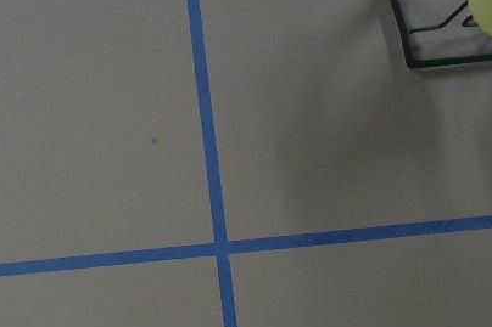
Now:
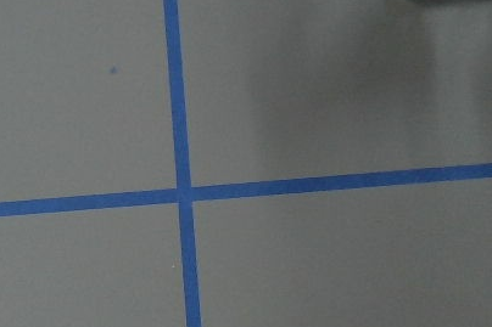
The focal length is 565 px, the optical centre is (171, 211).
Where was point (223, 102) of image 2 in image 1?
[253, 166]
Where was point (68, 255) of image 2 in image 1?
[118, 307]
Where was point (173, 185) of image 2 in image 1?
[211, 240]
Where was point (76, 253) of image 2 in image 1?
[125, 304]
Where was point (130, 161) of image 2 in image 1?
[172, 220]
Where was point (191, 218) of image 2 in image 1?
[229, 268]
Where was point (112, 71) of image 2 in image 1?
[154, 141]
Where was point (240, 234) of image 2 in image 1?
[273, 283]
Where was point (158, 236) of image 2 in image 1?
[199, 287]
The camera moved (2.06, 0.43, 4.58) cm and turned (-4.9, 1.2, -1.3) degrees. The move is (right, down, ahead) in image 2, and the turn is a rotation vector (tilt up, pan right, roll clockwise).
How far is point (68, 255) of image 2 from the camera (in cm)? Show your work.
Same point in image 1: (118, 307)
Lens distortion: small
Corrected for the turn = (118, 307) rotated by (4.9, -1.2, 1.3) degrees = (105, 257)
Shift in x = 105 − 68 = 37 px
Pixels from centre = 105 − 171 = -66 px
Depth = (focal length × move right − pixels from centre × move ahead) / shift = (565 × 2.06 − (-66) × 4.58) / 37 = (1163.9 − (-302.28)) / 37 = 1466.18 / 37 = 39.6 cm
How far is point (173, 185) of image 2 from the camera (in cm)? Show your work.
Same point in image 1: (211, 240)
Lens distortion: small
Corrected for the turn = (211, 240) rotated by (4.9, -1.2, 1.3) degrees = (199, 192)
Shift in x = 199 − 173 = 26 px
Pixels from centre = 199 − 171 = 28 px
Depth = (focal length × move right − pixels from centre × move ahead) / shift = (565 × 2.06 − 28 × 4.58) / 26 = (1163.9 − 128.24) / 26 = 1035.66 / 26 = 39.8 cm
